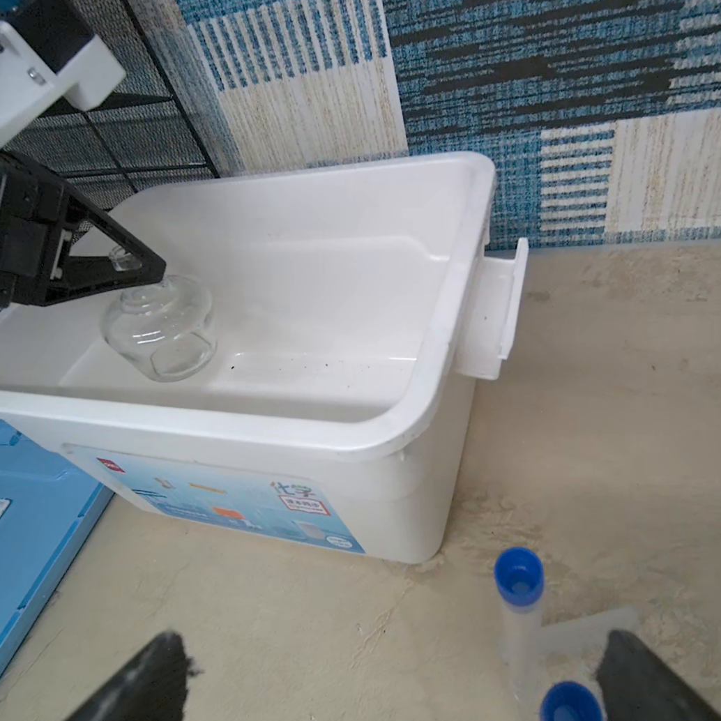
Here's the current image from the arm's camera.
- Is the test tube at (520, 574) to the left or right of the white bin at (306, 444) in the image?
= right
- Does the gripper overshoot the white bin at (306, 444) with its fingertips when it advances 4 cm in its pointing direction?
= no
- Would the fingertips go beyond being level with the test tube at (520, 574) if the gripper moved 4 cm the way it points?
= no
